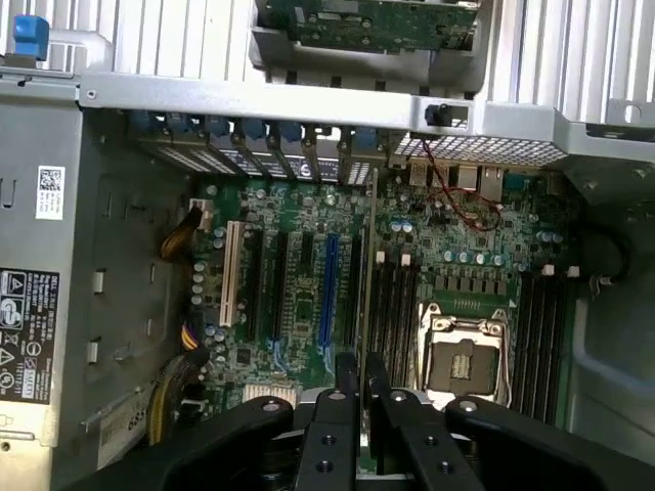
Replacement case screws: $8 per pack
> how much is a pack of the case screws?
$8 per pack
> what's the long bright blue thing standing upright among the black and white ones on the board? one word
Slot
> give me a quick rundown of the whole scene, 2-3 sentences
A wrist or gripper camera looks down into an open metal computer case with a green motherboard inside. There are expansion slots, memory slots and a metal-framed CPU socket, with bundled cables on the left. Black gripper fingers reach in from the bottom edge.
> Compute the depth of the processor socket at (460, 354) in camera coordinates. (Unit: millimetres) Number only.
333
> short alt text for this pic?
Robot gripper over an open computer case
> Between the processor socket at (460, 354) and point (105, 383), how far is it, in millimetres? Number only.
260
